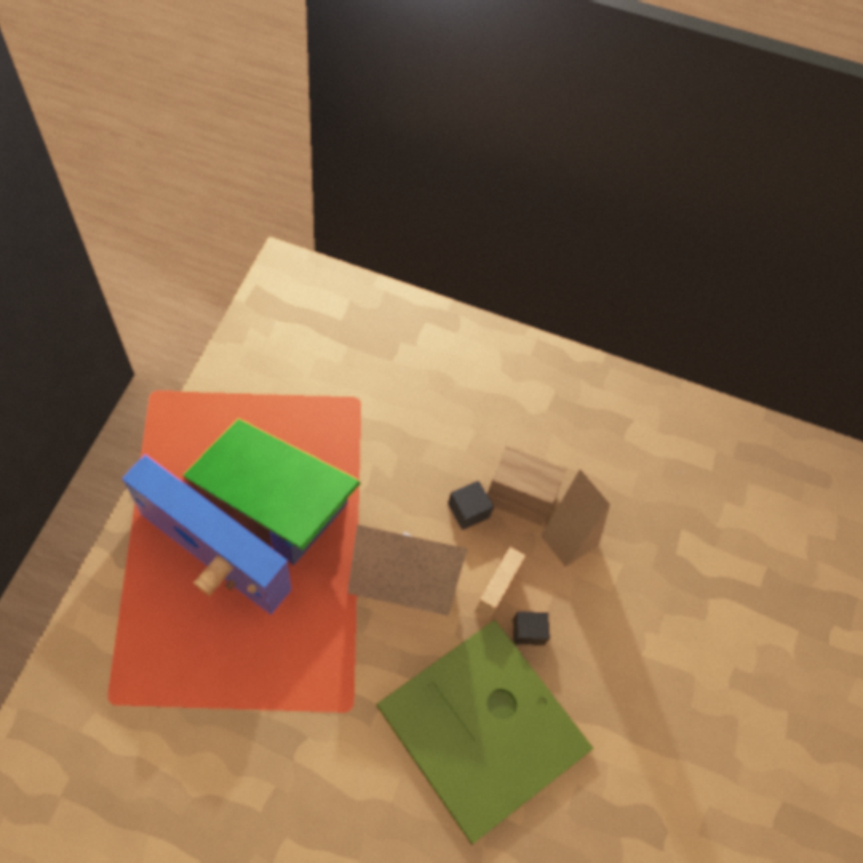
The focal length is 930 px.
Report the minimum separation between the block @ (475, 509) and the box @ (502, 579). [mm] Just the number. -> 52
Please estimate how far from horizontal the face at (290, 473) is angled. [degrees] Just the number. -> 24
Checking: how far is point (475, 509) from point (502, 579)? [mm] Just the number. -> 89
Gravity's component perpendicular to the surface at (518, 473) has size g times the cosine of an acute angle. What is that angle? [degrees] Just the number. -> 0
